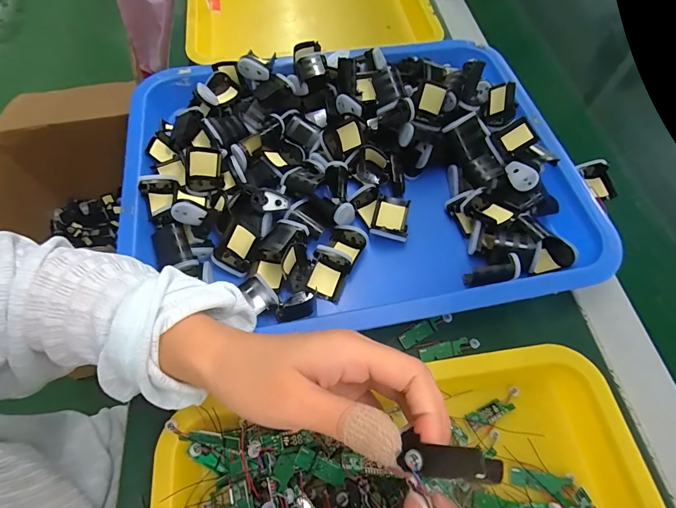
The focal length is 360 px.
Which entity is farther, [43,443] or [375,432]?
[43,443]

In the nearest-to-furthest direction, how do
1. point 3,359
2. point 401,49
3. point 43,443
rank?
point 3,359, point 43,443, point 401,49

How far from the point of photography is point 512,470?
269 mm

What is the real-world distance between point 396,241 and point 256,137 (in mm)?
183

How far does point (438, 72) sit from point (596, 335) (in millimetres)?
315

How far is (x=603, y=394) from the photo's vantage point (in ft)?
0.884

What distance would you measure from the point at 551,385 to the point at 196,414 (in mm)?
271

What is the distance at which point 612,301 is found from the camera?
13.03 inches

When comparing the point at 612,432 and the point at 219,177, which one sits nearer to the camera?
the point at 612,432

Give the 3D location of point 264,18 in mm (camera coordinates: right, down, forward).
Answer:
(-111, -354, 543)

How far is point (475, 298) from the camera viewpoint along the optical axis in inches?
11.56

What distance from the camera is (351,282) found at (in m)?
0.339

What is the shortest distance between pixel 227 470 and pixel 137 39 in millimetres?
1252

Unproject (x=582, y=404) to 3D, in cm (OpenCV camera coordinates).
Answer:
(18.6, 11.4, 27.5)

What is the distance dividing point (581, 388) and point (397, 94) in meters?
0.311

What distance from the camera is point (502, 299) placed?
0.294m

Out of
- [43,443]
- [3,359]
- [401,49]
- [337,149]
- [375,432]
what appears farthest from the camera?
[401,49]

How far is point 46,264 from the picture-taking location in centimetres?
24.0

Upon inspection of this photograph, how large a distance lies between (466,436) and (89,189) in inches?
44.44

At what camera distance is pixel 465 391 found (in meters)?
0.291

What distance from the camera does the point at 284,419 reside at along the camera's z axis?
6.57 inches

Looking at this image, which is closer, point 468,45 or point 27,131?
point 468,45

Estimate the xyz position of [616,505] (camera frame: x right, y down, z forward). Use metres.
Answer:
(0.194, 0.176, 0.253)
